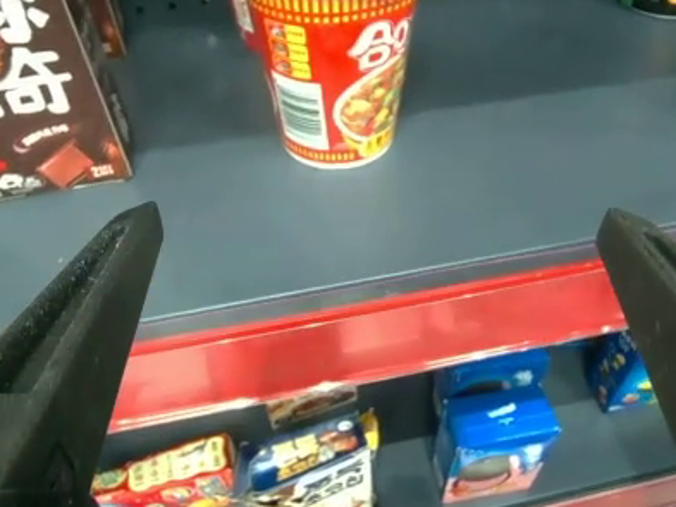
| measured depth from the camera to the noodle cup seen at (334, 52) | 235 mm |
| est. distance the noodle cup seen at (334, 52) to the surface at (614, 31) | 260 mm |
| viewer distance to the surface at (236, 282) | 246 mm |
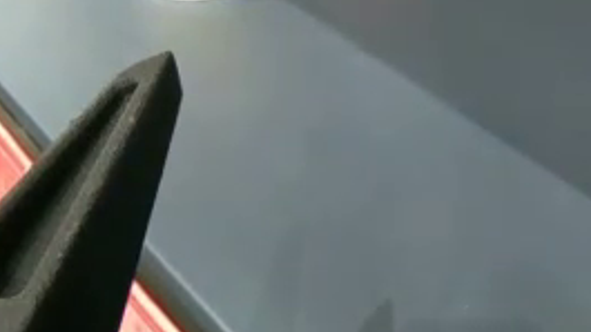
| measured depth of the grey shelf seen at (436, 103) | 280 mm |
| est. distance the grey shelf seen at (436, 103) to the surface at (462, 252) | 69 mm |
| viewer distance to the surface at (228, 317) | 235 mm |
